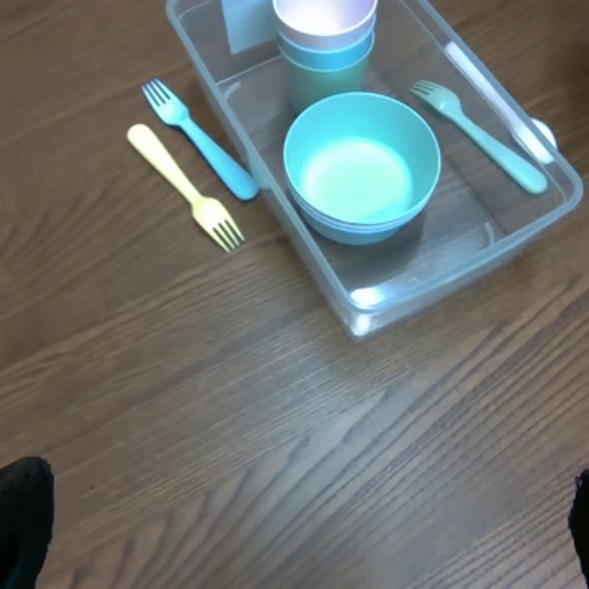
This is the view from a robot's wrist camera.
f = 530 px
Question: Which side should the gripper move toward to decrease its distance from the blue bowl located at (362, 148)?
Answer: Right

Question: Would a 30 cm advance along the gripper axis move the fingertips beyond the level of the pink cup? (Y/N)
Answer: N

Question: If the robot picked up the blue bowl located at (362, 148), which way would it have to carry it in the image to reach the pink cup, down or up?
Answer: Up

